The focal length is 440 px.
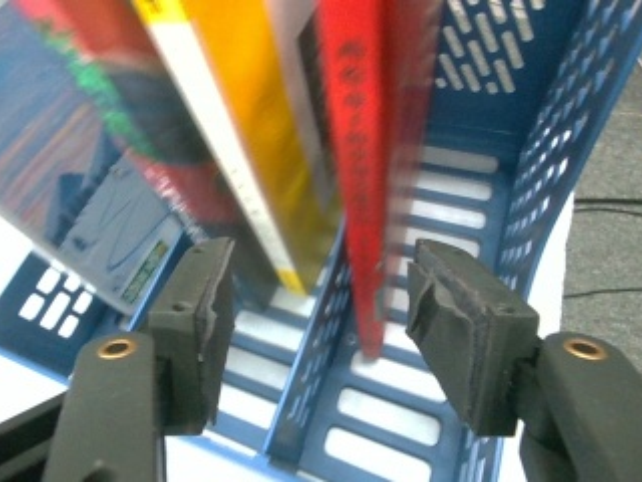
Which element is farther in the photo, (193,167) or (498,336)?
(193,167)

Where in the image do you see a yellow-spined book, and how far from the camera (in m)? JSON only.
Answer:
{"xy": [249, 129], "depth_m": 0.162}

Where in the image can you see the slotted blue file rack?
[550, 129]

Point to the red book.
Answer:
(360,151)

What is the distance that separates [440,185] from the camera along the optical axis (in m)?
0.32

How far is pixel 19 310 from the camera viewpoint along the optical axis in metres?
0.23

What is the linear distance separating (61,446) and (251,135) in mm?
135

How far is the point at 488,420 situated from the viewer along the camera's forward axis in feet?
0.26

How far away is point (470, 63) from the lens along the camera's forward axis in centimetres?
28.0

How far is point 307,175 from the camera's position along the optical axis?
230 millimetres

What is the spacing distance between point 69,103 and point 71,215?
0.191 ft

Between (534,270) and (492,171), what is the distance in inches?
6.01

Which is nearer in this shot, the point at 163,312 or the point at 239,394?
the point at 163,312

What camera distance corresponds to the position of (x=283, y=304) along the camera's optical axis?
0.29m

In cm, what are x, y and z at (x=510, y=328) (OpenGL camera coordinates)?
(3.1, -1.4, -7.4)

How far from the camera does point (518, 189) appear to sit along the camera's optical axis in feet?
0.91

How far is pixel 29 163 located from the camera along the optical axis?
0.19 meters

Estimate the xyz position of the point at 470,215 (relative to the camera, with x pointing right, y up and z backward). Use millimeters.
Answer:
(102, 17, -311)

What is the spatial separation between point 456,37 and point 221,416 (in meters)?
0.27

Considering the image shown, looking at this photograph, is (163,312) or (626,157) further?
(626,157)
